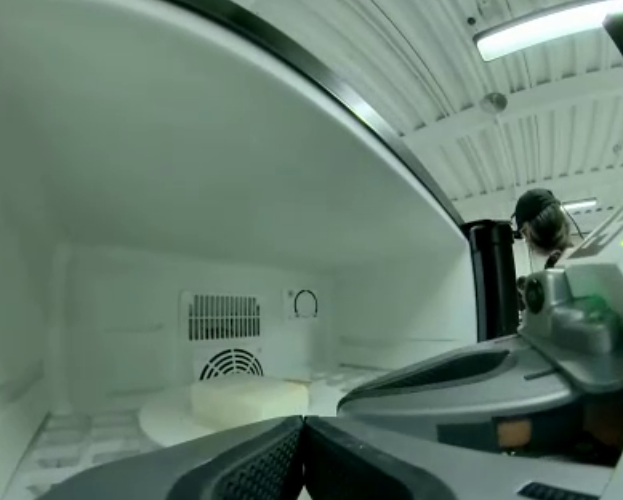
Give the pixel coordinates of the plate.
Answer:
[175, 412]

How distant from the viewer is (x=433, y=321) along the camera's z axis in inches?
12.50

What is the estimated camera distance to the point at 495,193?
4.33m

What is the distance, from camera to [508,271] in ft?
0.98

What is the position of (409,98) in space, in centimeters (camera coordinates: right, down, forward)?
(109.6, -176.4, 256.7)

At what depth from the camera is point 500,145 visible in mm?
3072

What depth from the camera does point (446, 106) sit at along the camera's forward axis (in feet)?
8.52

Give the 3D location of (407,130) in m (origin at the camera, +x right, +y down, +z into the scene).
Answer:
(1.255, -1.616, 3.074)

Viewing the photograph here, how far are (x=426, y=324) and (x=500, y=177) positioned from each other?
5.02 metres

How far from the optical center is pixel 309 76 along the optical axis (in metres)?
0.12

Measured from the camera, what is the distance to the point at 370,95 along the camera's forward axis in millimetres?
2560

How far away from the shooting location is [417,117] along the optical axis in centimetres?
284.3
